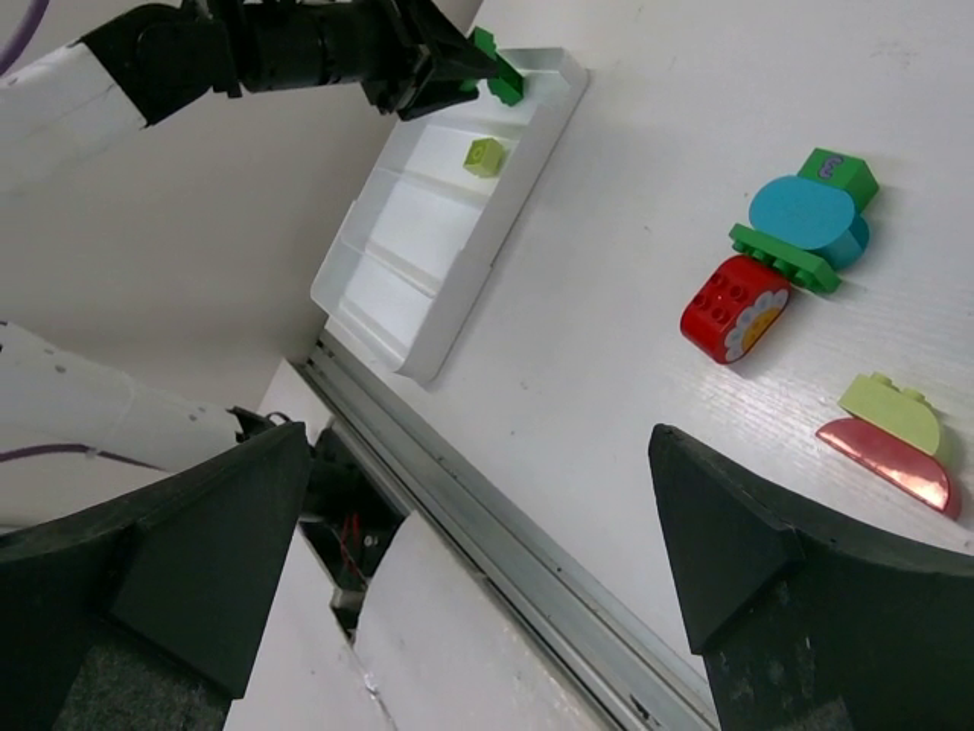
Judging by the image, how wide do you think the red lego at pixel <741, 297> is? 5.9 centimetres
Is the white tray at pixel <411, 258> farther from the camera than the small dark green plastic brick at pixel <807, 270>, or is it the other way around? the white tray
